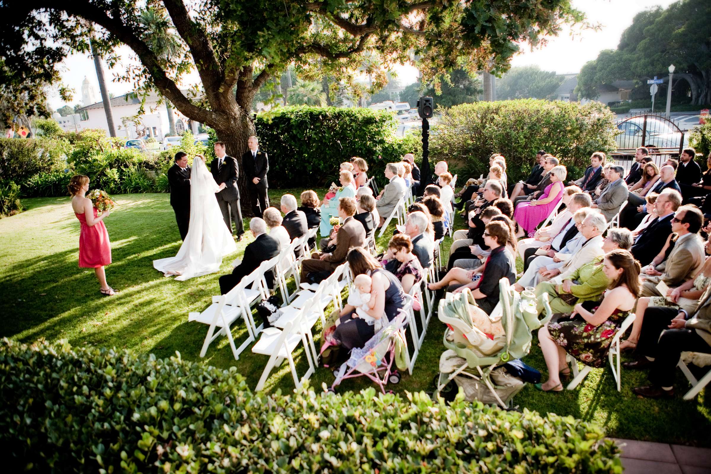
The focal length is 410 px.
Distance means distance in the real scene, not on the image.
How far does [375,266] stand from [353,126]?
9913 mm

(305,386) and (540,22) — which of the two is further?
(540,22)

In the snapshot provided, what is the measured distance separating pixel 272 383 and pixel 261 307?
107 cm

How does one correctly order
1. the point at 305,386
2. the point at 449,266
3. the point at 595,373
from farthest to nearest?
1. the point at 449,266
2. the point at 595,373
3. the point at 305,386

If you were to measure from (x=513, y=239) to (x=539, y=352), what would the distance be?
1.31 metres

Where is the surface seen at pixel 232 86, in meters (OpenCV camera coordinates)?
(-2.73, -3.33, 9.06)

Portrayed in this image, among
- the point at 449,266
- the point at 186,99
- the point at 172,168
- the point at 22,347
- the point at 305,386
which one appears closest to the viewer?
the point at 305,386

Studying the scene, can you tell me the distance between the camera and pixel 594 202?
8.14 metres

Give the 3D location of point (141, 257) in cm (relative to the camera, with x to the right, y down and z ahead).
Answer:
(-447, 43, 857)

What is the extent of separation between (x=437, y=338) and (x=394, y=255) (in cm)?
118

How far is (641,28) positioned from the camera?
44.8 meters

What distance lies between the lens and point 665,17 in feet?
131

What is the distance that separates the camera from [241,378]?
110 inches

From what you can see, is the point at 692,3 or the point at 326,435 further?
the point at 692,3

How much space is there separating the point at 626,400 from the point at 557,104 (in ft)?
32.7

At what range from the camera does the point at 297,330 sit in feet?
13.9

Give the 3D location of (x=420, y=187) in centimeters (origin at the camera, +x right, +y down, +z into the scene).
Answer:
(174, -133, 1092)

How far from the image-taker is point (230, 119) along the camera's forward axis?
9742 millimetres

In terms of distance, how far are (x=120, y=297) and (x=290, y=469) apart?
19.2 ft

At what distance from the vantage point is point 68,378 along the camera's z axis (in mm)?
2879

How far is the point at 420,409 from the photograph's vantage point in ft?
8.07

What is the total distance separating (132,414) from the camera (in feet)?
8.00

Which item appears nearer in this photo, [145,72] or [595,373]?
[595,373]
